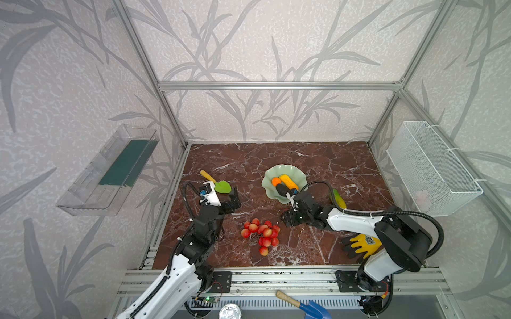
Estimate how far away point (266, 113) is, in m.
1.12
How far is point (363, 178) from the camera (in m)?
1.08
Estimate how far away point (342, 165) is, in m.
1.14
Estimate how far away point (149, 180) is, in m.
0.93
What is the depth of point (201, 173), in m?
1.06
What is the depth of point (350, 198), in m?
0.99
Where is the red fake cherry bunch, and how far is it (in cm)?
(266, 235), 78.3 cm
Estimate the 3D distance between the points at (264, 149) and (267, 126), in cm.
13.9
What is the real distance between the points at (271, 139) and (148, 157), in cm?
71.5
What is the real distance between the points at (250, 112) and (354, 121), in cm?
61.8
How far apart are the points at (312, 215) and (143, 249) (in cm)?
76.9
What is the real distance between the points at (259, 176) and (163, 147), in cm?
54.2
